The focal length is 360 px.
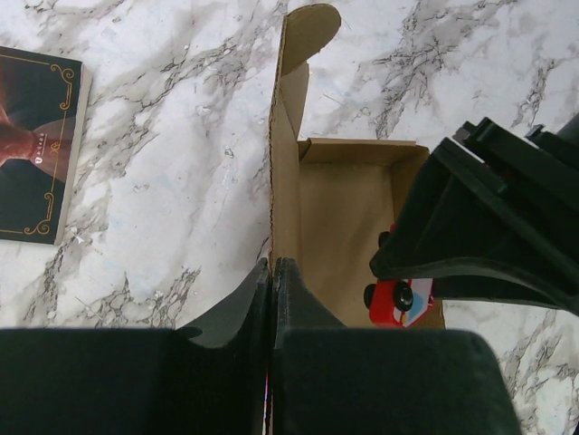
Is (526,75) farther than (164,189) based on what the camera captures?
Yes

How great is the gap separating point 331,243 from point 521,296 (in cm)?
16.0

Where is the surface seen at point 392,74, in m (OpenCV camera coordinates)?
(0.098, -0.145, 0.348)

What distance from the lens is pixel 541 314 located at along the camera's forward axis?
34.4 cm

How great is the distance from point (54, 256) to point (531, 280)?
0.310 metres

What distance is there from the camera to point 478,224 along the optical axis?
0.157m

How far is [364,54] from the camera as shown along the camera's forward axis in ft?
1.133

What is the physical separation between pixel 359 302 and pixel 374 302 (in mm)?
102

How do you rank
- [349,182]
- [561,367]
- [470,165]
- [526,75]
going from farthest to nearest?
[526,75] → [561,367] → [349,182] → [470,165]

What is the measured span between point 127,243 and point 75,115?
10.8 centimetres

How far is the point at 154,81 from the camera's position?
0.306 meters

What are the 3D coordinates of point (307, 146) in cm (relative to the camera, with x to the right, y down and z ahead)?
(1.1, -5.9, 27.9)

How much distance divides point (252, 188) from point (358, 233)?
0.102 meters

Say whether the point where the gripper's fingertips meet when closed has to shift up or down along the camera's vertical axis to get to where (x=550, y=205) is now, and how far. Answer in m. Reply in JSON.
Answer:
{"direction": "up", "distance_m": 0.025}

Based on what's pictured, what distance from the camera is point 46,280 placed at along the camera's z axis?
27.2 cm

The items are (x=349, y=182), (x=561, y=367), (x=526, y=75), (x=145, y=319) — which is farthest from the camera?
(x=526, y=75)

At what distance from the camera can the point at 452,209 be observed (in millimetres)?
169

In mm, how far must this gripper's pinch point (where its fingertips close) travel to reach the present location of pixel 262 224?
160

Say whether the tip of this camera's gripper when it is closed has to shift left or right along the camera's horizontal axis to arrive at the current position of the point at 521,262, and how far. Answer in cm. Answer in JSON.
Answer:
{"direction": "right", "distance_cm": 9.3}

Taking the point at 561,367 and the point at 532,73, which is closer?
the point at 561,367

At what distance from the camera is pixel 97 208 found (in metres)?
0.285

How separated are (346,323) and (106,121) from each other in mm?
266

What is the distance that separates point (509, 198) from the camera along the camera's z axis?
141 mm

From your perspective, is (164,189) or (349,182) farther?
(349,182)

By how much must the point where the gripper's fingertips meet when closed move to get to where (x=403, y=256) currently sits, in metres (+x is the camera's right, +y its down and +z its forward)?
(0.068, 0.000, 0.045)

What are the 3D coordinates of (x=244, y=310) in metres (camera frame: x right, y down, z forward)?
(-0.012, 0.022, 0.089)

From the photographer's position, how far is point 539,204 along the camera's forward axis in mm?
135
